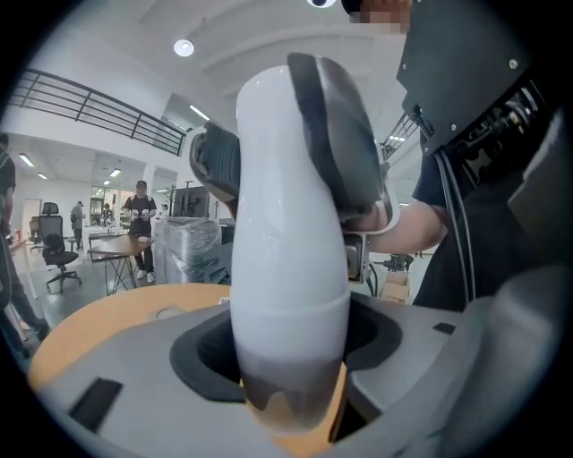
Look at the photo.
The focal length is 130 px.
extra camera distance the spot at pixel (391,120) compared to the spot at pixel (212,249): 8.9 feet
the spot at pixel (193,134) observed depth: 14.1 feet
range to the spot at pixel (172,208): 12.2 feet
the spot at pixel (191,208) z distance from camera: 11.5 feet
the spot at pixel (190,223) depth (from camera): 5.0 feet
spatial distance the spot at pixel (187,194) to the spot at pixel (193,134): 10.1 feet
